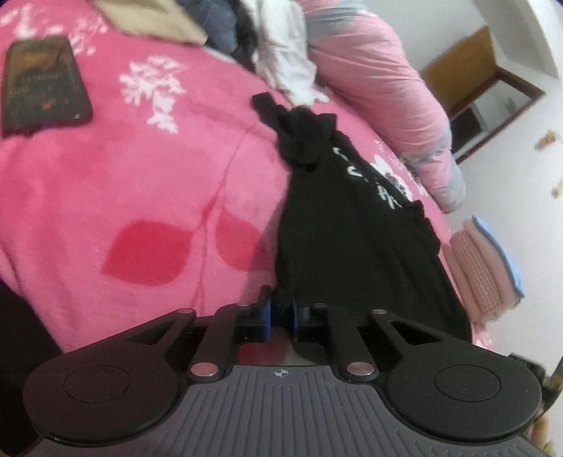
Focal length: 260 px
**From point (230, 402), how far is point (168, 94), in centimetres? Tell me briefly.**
Close to 27 centimetres.

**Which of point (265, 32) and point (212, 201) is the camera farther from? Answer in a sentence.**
Point (265, 32), it's more distant.

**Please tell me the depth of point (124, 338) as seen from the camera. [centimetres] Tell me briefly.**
Around 7 centimetres.

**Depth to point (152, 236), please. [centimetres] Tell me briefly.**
14 centimetres from the camera.

